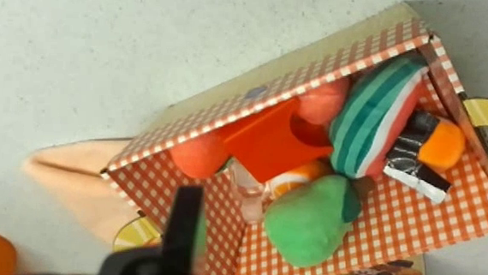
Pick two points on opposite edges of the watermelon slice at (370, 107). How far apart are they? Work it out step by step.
Real span ≈ 4.6 cm
Endpoints: (350, 95), (402, 127)
Span in pixels = √((402 − 350)² + (127 − 95)²) = 61 px
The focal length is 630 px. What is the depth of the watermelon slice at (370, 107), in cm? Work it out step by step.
Distance = focal length × real span / span in pixels = 630 × 4.6 / 61 = 47.5 cm
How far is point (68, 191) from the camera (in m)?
0.611
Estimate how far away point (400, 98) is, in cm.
45.7
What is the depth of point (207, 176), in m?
0.526
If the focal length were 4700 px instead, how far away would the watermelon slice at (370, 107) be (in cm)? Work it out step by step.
Distance = focal length × real span / span in pixels = 4700 × 4.6 / 61 = 354.4 cm
